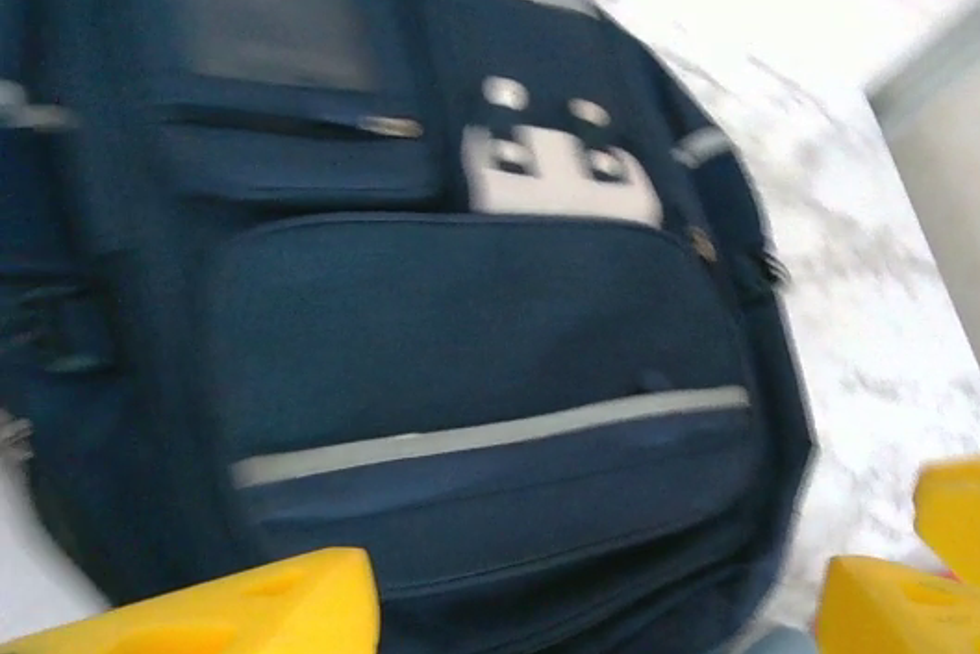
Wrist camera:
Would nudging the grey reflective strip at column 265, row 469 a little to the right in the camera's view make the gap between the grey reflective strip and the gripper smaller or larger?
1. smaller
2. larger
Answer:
1. smaller
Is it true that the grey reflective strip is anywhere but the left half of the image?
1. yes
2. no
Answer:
2. no
